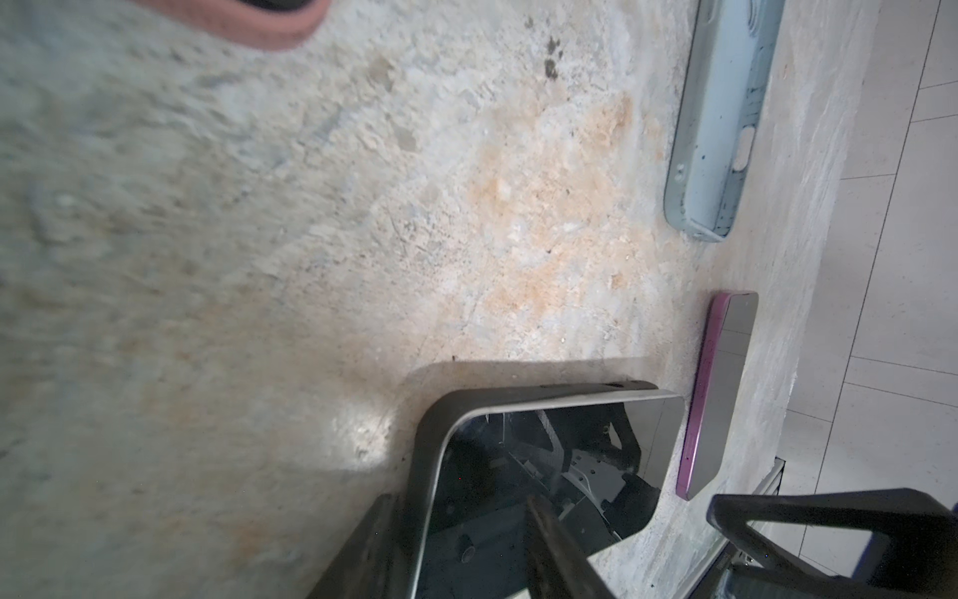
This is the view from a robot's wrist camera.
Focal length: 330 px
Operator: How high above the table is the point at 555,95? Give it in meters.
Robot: Its height is 0.000 m.
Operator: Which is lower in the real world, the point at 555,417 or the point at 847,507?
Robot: It's the point at 555,417.
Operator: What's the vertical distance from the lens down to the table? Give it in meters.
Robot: The camera is at 0.080 m.
